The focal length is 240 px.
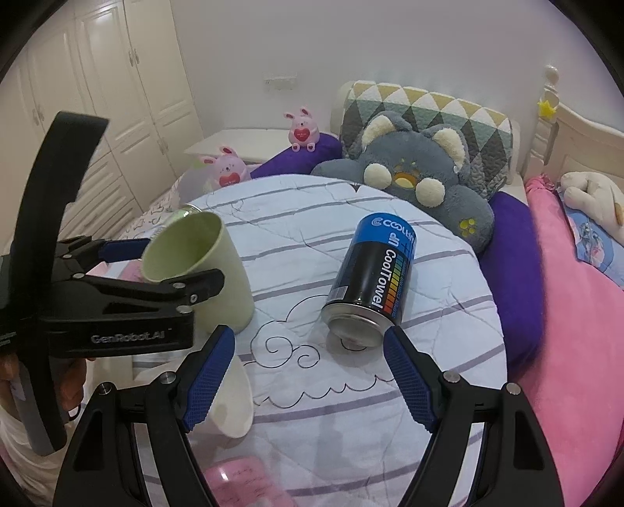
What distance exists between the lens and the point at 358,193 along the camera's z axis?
13.60 inches

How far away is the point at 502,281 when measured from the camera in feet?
1.273

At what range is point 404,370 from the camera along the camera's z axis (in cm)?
8.9

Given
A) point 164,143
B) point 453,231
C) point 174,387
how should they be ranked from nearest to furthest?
1. point 174,387
2. point 453,231
3. point 164,143

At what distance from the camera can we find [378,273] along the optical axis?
176mm

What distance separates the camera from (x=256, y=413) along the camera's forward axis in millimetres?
170

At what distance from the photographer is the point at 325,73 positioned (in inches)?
34.51

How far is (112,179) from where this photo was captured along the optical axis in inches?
48.83

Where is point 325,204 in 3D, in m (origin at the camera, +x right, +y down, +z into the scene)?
(0.025, -0.089, 0.334)

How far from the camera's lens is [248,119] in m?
1.379

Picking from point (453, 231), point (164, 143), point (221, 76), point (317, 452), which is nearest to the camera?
point (317, 452)

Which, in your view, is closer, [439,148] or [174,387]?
[174,387]

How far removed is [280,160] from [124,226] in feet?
5.016

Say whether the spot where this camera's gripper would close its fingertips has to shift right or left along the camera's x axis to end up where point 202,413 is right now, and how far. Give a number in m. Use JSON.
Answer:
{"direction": "left", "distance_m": 0.041}

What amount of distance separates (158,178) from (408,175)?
1830 millimetres

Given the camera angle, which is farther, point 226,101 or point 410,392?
point 226,101

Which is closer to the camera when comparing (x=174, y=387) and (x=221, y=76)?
(x=174, y=387)

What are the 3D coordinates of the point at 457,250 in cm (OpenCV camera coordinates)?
(18.4, -2.0, 25.6)

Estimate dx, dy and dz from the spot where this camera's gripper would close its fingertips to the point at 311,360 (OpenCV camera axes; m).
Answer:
(0.002, 0.044, 0.069)

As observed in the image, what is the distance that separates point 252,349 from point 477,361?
213 millimetres

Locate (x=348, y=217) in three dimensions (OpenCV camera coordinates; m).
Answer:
(0.053, -0.066, 0.312)

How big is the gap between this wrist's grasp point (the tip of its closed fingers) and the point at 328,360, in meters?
0.082

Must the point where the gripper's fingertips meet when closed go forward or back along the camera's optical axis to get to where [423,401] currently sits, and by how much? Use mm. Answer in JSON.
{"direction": "back", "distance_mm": 60}

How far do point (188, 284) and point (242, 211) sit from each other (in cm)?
24.1

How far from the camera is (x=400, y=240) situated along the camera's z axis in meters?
0.200

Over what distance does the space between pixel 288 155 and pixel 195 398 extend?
2.723ft

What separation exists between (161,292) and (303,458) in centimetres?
15.7
